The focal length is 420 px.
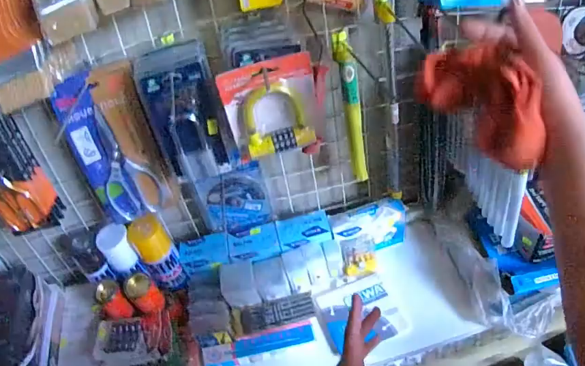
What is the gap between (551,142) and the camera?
1.039 ft

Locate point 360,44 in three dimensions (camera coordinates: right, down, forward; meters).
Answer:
(0.102, -0.216, 0.628)

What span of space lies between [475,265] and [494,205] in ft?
0.403

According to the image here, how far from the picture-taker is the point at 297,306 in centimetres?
73.0

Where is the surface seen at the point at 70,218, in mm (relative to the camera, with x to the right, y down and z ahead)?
(-440, 67, 746)

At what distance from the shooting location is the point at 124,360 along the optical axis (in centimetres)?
66.2

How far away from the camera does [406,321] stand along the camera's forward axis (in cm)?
69.6

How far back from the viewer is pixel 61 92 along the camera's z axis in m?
0.567

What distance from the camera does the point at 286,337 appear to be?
27.80 inches

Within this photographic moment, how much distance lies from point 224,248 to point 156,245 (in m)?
0.124

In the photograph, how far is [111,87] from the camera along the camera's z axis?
0.545 meters

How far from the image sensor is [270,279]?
739 millimetres

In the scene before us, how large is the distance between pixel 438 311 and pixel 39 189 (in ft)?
2.271

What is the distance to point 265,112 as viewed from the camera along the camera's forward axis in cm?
50.2

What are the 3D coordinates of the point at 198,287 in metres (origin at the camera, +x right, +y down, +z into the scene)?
(-0.176, 0.189, 0.743)
